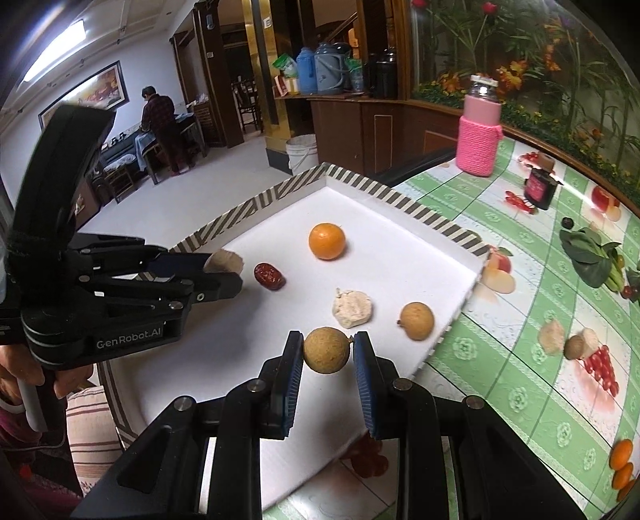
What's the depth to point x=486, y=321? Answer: It's roughly 7.2 inches from the lens.
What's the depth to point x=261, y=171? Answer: It's roughly 88.7 inches from the lens.
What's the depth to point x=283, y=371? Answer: It's roughly 3.5 inches from the lens.
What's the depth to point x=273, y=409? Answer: It's roughly 2.8 inches from the lens.
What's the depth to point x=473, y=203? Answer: It's roughly 11.9 inches from the lens.
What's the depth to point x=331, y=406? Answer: It's roughly 5.9 inches from the lens.
